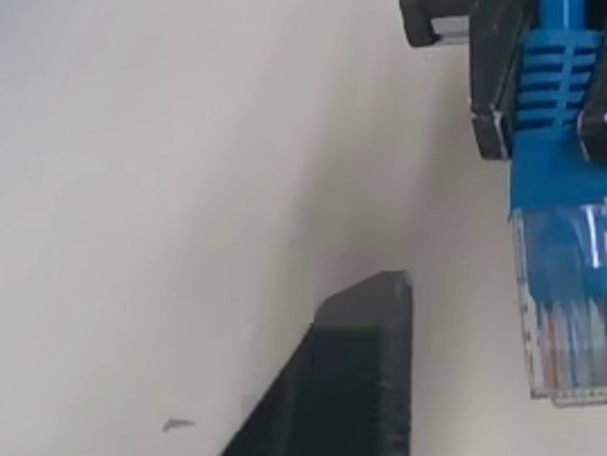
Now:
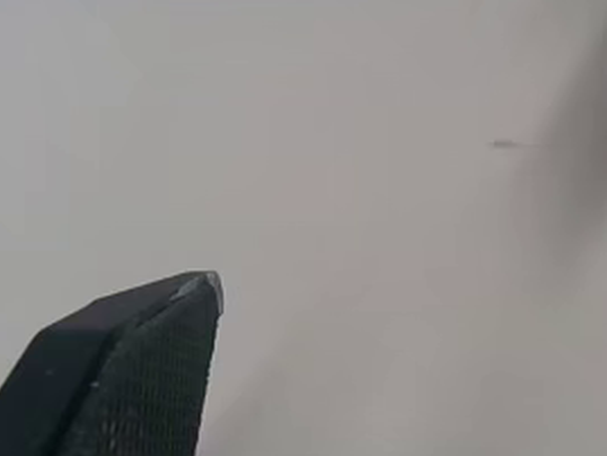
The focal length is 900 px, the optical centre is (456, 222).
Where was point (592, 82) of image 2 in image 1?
[259, 309]
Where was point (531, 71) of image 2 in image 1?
[190, 310]
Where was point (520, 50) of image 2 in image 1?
[173, 285]
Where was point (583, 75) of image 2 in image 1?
[248, 302]
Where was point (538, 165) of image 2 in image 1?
[217, 439]
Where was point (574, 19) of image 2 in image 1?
[227, 229]
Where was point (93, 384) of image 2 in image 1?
on the gripper
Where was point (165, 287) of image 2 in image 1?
on the gripper
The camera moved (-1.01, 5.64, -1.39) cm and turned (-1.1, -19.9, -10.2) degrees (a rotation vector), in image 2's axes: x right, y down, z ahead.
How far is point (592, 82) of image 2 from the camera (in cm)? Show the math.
Same point in image 1: (259, 309)
Lens distortion: small
Without the rotation = (259, 309) rotated by (1.1, 19.9, 10.2) degrees = (563, 282)
Parallax in y = 282 - 82 = 200 px
Pixels from centre = 282 - 222 = 60 px
Depth = (focal length * move down - pixels from centre * move ahead) / parallax = (900 * 5.64 - 60 * (-1.39)) / 200 = (5076 - (-83.4)) / 200 = 5159.4 / 200 = 25.8 cm
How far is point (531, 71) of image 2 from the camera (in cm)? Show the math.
Same point in image 1: (190, 310)
Lens distortion: small
Without the rotation = (190, 310) rotated by (1.1, 19.9, 10.2) degrees = (499, 270)
Parallax in y = 270 - 71 = 199 px
Pixels from centre = 270 - 222 = 48 px
Depth = (focal length * move down - pixels from centre * move ahead) / parallax = (900 * 5.64 - 48 * (-1.39)) / 199 = (5076 - (-66.72)) / 199 = 5142.72 / 199 = 25.8 cm
